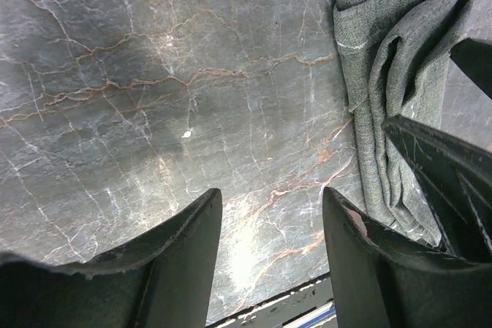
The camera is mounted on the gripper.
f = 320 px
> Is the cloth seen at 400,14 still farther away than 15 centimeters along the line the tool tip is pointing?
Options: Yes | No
No
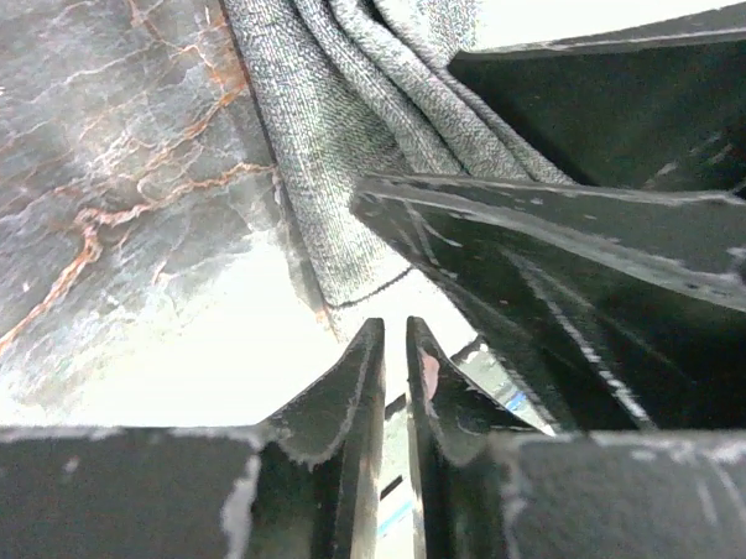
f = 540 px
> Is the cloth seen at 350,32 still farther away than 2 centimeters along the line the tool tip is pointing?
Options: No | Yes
Yes
